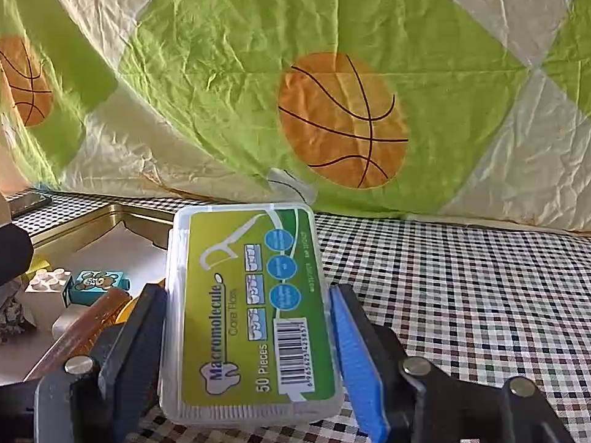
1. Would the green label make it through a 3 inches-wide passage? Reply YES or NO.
YES
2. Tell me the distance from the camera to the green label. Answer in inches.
4.0
